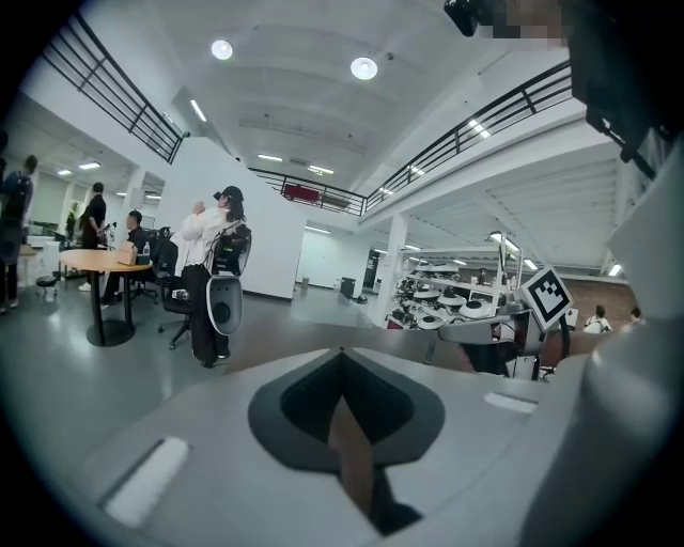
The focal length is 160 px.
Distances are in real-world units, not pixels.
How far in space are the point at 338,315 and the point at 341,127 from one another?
6.129m

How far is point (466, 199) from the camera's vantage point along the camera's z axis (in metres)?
2.198

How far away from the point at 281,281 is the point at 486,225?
4.788 m

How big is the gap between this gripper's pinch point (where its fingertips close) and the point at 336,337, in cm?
61.8

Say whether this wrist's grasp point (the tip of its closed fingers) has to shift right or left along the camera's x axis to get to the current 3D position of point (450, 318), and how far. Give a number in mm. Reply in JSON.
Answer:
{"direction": "right", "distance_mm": 1241}

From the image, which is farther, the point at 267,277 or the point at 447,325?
the point at 267,277

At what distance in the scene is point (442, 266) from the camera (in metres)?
2.073

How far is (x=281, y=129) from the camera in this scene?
192.99 inches

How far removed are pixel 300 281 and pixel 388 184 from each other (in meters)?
4.544

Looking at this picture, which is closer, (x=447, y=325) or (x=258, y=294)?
(x=447, y=325)

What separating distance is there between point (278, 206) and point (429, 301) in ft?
11.520

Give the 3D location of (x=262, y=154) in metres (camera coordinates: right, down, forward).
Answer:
(-3.896, -5.704, 6.569)

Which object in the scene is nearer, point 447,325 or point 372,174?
point 447,325

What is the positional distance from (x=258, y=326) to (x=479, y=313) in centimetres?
193.7

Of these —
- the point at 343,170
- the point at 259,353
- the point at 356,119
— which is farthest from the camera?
the point at 343,170

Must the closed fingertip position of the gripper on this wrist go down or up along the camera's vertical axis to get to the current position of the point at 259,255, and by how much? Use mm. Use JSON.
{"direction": "up", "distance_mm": 344}

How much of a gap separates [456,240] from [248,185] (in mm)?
5774

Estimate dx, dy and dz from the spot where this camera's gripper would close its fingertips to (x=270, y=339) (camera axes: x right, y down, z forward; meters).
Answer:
(-0.260, 0.200, 0.419)

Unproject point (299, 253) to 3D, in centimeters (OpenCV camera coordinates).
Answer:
(-95.2, -35.6, 366.1)

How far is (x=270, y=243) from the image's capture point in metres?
3.398

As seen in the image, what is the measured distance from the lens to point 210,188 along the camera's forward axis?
278.6 cm

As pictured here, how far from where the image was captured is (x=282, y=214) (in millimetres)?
3427

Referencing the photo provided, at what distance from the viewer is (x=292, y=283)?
365.9cm

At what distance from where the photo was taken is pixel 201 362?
1049 mm

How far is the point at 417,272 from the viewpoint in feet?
8.109

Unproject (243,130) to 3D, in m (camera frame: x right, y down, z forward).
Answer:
(-4.056, -5.749, 4.852)

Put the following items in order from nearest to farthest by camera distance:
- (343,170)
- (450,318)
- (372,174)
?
(450,318)
(372,174)
(343,170)
